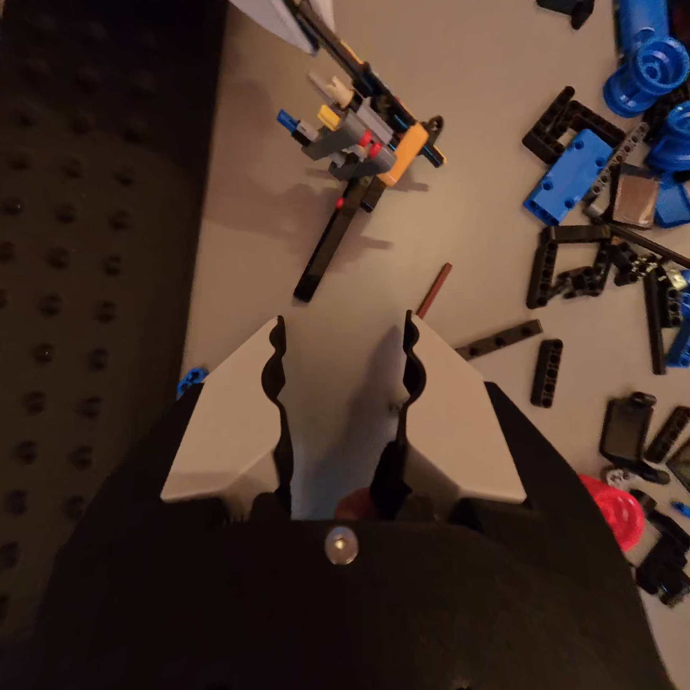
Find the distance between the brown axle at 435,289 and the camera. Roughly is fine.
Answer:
Around 161 millimetres
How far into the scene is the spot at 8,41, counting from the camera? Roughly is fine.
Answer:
Around 135 millimetres
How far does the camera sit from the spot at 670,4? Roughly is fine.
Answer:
Around 177 millimetres
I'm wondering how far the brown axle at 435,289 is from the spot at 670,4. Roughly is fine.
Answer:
Around 232 millimetres
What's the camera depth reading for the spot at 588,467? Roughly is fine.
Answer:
Around 166 millimetres
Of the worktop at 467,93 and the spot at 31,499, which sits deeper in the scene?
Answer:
The worktop at 467,93
